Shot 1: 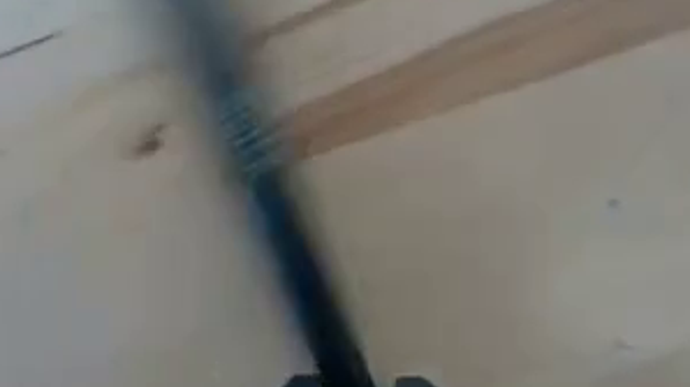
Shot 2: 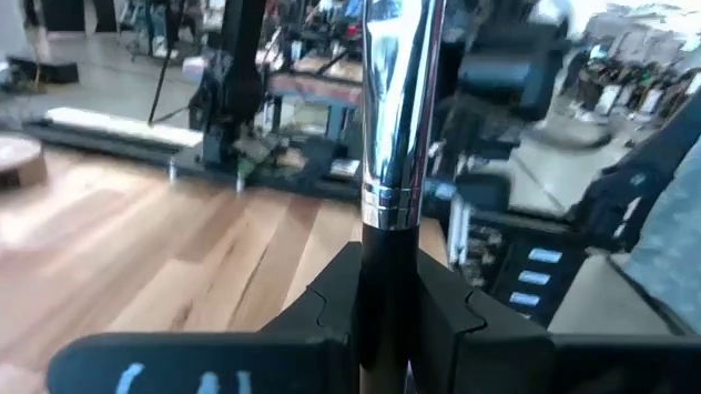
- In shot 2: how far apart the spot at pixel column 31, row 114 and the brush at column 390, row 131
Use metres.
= 0.806
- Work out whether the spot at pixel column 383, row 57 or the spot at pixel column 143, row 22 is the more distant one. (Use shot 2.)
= spot at pixel column 143, row 22
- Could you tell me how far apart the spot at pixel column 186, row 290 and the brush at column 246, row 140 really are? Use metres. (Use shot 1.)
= 0.017
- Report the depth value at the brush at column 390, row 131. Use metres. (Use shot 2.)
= 0.072
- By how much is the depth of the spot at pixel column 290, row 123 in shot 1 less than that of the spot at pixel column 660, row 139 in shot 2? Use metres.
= 0.387
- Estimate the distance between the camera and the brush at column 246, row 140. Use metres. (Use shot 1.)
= 0.077
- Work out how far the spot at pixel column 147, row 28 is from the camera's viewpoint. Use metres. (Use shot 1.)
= 0.077
